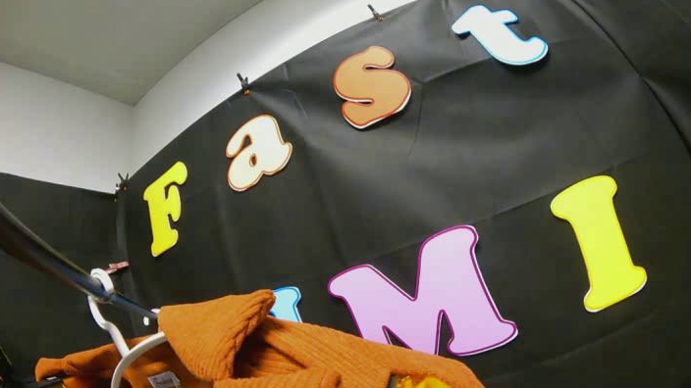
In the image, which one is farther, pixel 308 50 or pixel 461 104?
pixel 308 50

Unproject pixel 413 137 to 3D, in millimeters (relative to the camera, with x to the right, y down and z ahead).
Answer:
(149, -142, 671)

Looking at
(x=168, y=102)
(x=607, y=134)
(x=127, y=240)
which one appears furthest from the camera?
(x=168, y=102)

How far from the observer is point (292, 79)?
0.893m

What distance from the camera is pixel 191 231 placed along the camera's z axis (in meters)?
0.876

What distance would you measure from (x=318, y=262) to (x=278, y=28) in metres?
1.366

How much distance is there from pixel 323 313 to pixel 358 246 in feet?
0.599

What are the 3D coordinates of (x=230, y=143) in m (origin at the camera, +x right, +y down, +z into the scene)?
(-0.358, -0.179, 0.919)

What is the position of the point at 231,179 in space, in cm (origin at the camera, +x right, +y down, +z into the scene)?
(-33.0, -4.9, 86.4)

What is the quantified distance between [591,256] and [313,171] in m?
0.637

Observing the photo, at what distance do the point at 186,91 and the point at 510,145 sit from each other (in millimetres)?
1633

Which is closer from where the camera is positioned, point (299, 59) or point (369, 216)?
point (369, 216)

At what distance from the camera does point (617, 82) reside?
19.13 inches

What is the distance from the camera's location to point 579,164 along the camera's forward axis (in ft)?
1.617

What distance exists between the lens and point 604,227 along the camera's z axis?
1.433 ft

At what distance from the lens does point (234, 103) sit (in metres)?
0.983

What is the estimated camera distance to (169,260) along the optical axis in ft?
2.933

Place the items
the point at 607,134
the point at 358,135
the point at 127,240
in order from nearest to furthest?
the point at 607,134 < the point at 358,135 < the point at 127,240

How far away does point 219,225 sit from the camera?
83.0 centimetres

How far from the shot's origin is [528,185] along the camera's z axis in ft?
1.738

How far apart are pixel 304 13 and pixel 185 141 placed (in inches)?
37.70

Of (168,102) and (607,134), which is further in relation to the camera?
(168,102)

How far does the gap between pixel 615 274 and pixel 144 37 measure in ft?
7.664
